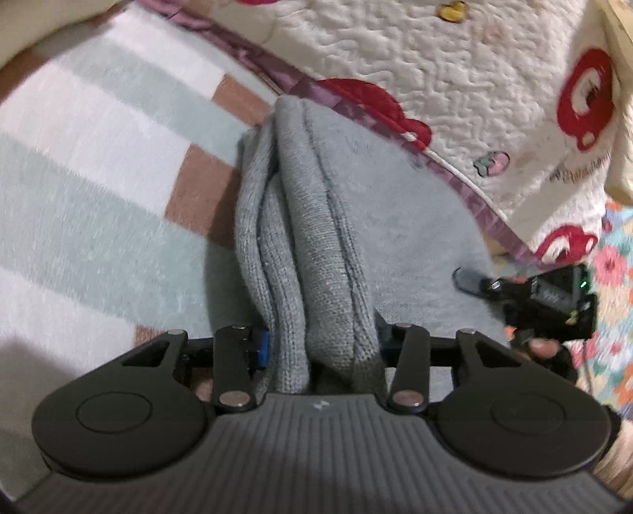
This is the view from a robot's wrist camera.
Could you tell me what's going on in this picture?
A black gripper is over a folded grey knit garment lying on a bed-like surface with a checked blanket and a patterned white quilt, while a hand with another black device reaches in from the right.
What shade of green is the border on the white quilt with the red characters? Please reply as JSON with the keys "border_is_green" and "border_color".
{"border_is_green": false, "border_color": "purple"}
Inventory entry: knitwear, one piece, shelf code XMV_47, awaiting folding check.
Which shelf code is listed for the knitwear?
Shelf code XMV_47
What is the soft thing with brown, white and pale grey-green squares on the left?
It looks like a checked blanket or bed cover.
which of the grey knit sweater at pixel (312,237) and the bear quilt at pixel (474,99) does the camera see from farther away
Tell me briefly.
The bear quilt lies farther out.
